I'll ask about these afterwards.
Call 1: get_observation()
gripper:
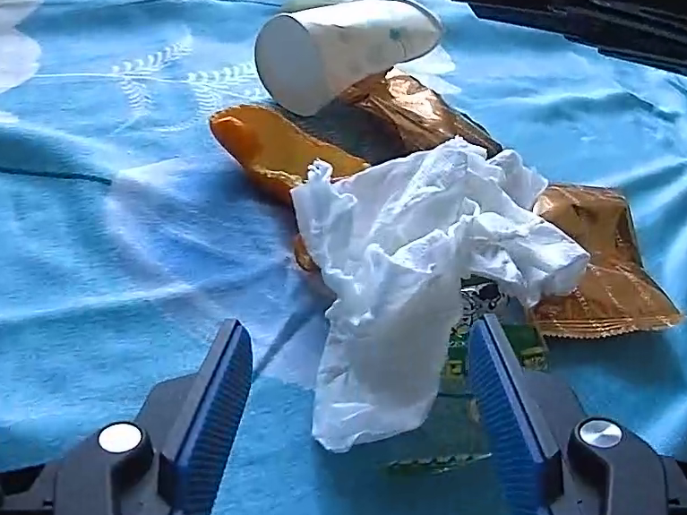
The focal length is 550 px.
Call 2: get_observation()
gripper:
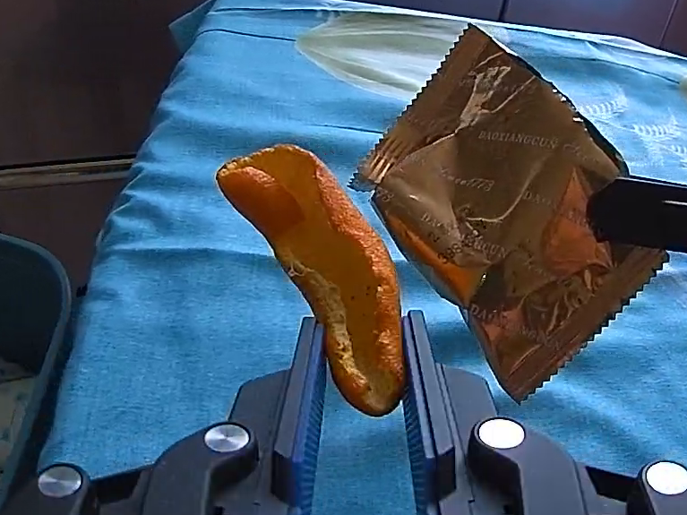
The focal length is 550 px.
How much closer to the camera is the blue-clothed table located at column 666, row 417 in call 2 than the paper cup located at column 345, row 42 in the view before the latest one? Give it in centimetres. 7.4 cm
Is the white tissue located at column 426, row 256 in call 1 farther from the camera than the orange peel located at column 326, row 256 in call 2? yes
